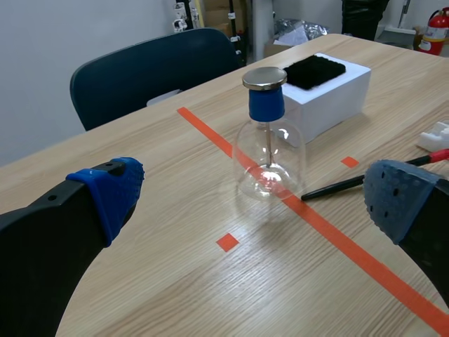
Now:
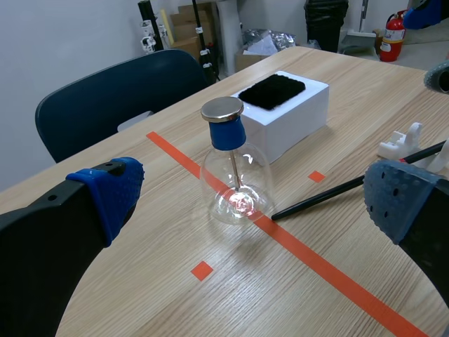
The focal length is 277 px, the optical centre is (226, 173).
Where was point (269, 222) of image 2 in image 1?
[298, 202]
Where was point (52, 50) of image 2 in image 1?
[86, 27]
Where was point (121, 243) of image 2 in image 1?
[148, 209]
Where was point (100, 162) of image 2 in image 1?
[130, 132]
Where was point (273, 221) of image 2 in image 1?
[303, 201]
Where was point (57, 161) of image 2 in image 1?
[86, 129]
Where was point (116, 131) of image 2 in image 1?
[145, 106]
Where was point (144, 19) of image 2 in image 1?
[177, 1]
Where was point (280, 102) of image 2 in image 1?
[318, 83]
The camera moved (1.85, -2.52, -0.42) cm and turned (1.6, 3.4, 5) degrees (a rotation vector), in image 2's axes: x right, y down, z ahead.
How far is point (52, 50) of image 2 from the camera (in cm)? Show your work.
Match in image 1: (86, 27)
Lens distortion: small
With the camera's turn undone = (86, 27) rotated by (-1.6, -3.4, -5) degrees = (55, 46)
Shift in y = 46 - 50 = -4 px, too small to triangulate
Depth by eye: about 144.5 cm
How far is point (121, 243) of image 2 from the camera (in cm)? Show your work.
Match in image 1: (148, 209)
Lens distortion: small
With the camera's turn undone = (148, 209) rotated by (-1.6, -3.4, -5) degrees = (133, 225)
Shift in y = 225 - 243 = -18 px
Pixels from centre = 225 - 173 = 52 px
Depth = (focal length * move down - pixels from centre * move ahead) / shift = (277 * (-2.52) - 52 * (-0.42)) / (-18) = (-698.04 - (-21.84)) / (-18) = -676.2 / (-18) = 37.6 cm
